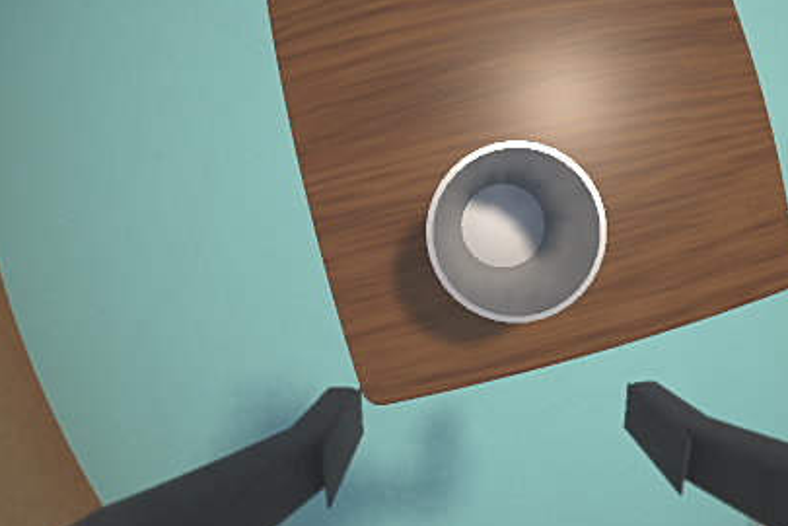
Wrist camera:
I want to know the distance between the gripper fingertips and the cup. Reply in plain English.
approx 21.2 centimeters
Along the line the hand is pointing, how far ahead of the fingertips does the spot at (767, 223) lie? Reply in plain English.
20.6 centimeters forward.
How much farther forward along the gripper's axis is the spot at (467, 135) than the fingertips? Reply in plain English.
The spot at (467, 135): 20.7 centimeters.
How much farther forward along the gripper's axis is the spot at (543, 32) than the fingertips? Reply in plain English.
20.4 centimeters from the fingertips.
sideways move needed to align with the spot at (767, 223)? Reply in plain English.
22.7 centimeters right.
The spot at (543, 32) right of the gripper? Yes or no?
yes
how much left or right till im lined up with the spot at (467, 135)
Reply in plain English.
Approximately 0.3 centimeters left.
